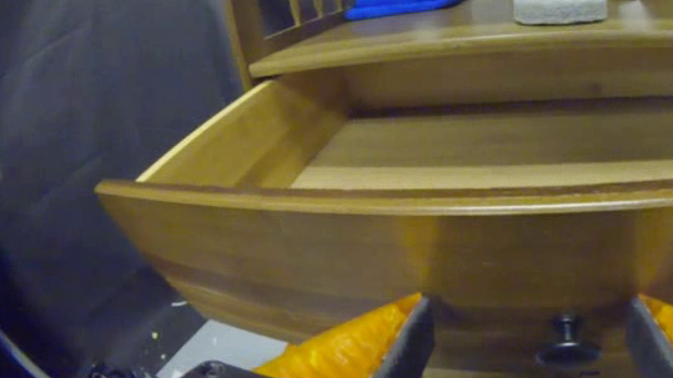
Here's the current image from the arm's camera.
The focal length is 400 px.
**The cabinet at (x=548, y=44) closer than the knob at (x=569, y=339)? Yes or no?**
no

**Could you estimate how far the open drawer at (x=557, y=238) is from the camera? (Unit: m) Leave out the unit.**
0.107

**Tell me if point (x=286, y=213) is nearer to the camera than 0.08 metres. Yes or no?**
no

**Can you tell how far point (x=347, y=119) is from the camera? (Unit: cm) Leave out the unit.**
47.8

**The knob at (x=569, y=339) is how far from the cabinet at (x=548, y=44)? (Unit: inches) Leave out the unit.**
8.3

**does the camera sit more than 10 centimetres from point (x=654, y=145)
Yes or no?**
yes

